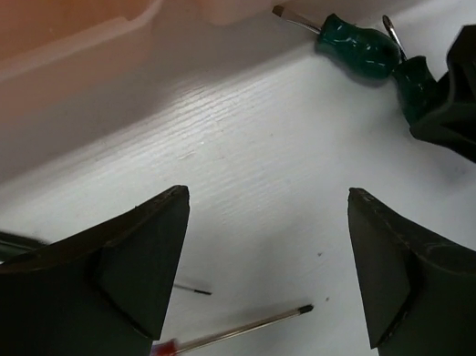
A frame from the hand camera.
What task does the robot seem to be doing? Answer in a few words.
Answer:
Picking up or sorting hand tools
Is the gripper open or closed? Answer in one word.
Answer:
Open
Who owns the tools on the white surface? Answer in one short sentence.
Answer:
I can't tell from the photo who owns them.
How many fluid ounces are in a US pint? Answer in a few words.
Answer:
16 fluid ounces
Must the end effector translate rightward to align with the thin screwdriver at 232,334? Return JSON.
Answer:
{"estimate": false}
